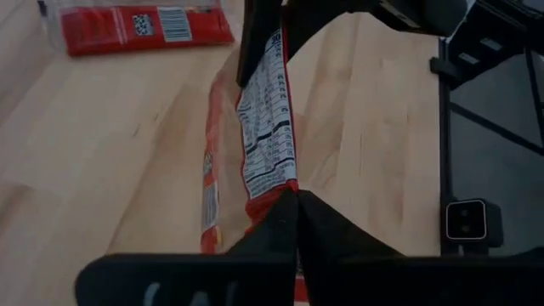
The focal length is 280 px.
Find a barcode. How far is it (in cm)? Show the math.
Position in the image: (172, 16)
Edges: (161, 26), (187, 21)
Size in pixels = √((187 − 161)² + (26 − 21)²) = 26 px
True size ≈ 2.7 cm
Depth = focal length × true size ÷ size in pixels = 280 × 2.7 ÷ 26 = 29.1 cm
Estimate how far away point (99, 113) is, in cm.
24.7
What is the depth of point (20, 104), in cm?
22.9
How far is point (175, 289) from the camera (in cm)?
3.5
